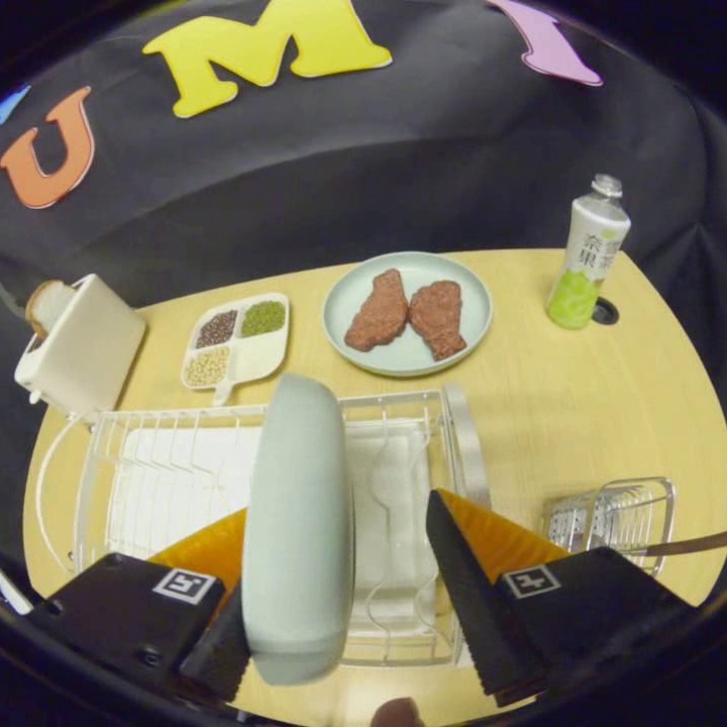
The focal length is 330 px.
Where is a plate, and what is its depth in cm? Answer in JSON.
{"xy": [404, 356], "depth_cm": 36.3}
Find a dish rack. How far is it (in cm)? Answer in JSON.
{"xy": [171, 457], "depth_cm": 31.8}
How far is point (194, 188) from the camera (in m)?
0.41
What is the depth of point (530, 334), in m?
0.35
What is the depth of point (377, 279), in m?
0.43
